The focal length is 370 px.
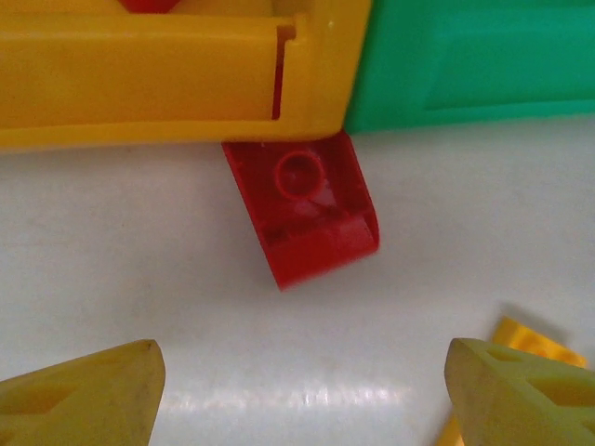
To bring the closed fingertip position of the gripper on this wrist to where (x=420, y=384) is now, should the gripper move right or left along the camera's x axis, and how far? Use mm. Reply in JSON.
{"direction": "right", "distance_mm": 43}

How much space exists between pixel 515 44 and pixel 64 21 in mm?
86

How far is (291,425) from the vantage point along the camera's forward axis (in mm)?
125

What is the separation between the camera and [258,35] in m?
0.066

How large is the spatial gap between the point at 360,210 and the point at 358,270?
1.18 inches

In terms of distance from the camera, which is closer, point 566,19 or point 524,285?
point 566,19

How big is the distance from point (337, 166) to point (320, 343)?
0.202ft

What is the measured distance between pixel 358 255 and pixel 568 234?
0.294ft

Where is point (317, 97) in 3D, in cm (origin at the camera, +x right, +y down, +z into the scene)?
(0.4, -2.6, 7.5)

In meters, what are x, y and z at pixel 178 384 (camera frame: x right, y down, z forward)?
(-0.039, 0.052, 0.118)

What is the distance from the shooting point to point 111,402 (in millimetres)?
71

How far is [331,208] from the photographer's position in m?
0.099

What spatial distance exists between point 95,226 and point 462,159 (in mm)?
120

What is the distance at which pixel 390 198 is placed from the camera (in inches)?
4.81

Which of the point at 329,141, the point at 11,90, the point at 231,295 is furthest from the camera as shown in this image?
the point at 231,295

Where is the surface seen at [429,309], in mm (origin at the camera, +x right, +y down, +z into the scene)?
(46, 31, 128)

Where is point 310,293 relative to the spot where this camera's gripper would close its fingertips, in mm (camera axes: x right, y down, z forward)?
(2, -11, 28)

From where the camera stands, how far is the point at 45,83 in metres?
0.066

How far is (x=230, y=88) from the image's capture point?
72 mm

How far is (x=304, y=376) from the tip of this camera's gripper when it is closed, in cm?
3.5

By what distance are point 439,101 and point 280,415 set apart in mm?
109

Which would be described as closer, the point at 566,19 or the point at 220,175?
the point at 566,19

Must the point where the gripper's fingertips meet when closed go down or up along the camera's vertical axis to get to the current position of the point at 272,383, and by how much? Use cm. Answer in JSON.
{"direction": "down", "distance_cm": 1.9}

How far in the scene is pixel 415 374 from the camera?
0.427 feet

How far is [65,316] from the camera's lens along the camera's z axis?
0.110m

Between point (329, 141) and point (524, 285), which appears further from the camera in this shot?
point (524, 285)

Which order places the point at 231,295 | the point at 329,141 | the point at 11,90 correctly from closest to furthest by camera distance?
1. the point at 11,90
2. the point at 329,141
3. the point at 231,295
